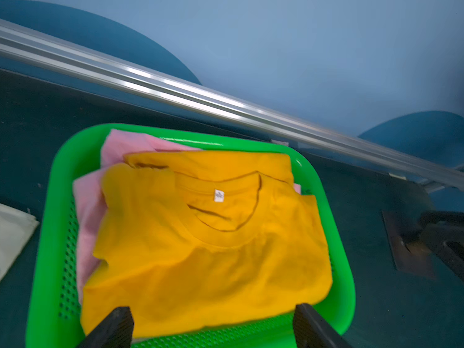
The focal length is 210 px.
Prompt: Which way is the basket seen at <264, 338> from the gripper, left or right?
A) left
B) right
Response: B)

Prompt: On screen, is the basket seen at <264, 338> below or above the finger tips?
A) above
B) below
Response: B)

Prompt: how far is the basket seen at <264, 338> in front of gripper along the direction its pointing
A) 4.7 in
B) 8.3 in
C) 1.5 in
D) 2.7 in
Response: D)

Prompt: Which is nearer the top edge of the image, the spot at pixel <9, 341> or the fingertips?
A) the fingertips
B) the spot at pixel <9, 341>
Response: A)

